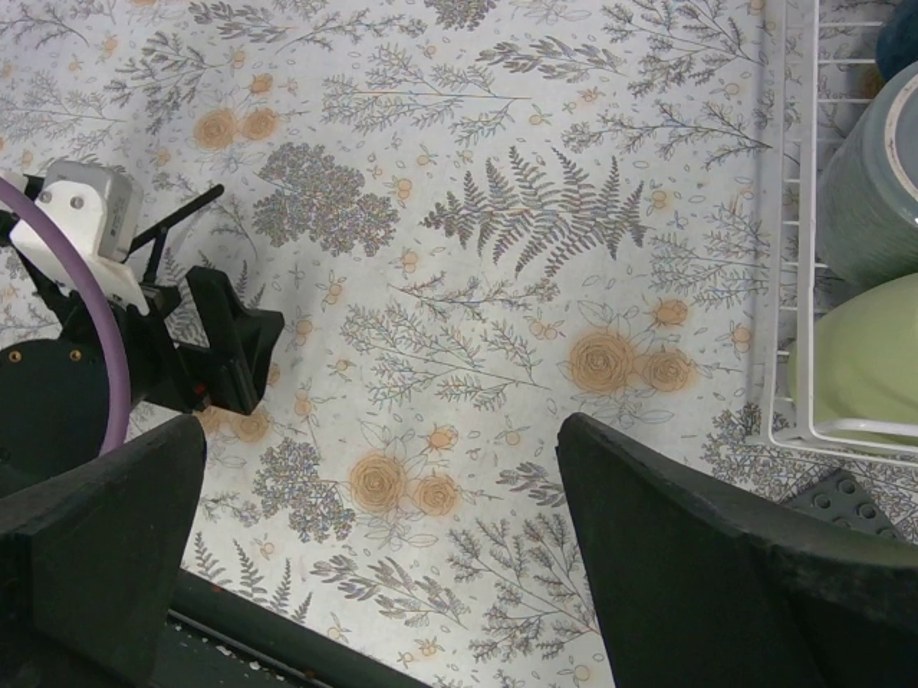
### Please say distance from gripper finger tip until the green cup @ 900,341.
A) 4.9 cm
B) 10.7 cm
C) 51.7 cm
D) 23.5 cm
D

